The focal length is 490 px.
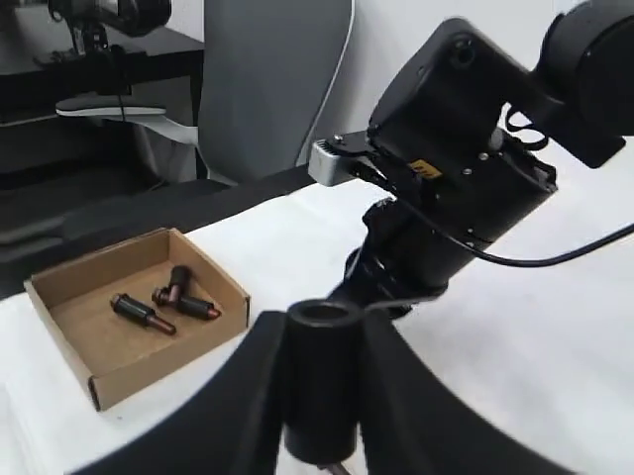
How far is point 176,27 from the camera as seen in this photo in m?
1.529

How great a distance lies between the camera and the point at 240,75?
1.149m

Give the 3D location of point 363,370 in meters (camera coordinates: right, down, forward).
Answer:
(0.010, 0.033, 0.104)

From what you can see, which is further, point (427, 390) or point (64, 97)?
point (64, 97)

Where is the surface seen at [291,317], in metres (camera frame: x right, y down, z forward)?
(-0.006, 0.021, 0.104)

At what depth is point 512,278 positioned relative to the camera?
1.875 ft

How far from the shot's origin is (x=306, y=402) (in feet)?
0.337

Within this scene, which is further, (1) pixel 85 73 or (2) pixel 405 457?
(1) pixel 85 73

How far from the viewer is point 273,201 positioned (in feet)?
2.271

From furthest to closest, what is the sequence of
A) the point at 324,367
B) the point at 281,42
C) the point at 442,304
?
the point at 281,42 → the point at 442,304 → the point at 324,367

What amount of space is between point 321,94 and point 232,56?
0.311 metres

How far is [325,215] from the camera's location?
0.670 metres

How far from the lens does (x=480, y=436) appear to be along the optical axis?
68mm

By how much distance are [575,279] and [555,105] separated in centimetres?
38.4

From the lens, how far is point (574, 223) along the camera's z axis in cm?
68.7

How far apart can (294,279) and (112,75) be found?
953mm

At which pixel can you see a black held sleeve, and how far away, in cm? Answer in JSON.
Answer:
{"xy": [321, 387], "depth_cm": 10.2}

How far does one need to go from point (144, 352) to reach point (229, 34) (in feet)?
2.982
